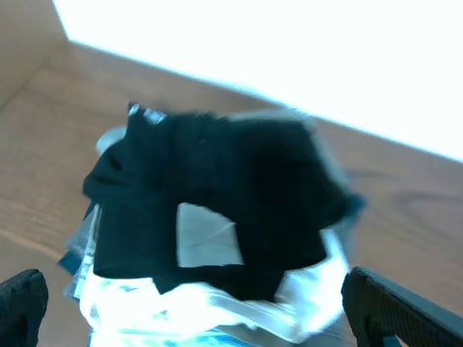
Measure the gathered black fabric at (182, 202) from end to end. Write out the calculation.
Real size: about 24.2 cm
Opposite edges: (88, 194), (342, 216)
Size in pixels = sqrt((342 - 88)^2 + (216 - 194)^2) = 255 px
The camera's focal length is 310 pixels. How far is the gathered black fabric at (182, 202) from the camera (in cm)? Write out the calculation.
Depth = focal length * real size / size in pixels = 310 * 24.2 / 255 = 29.4 cm
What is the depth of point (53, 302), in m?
0.36
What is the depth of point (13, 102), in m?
0.51
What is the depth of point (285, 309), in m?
0.26
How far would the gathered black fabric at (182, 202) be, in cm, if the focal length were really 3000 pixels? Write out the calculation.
Depth = focal length * real size / size in pixels = 3000 * 24.2 / 255 = 284.7 cm
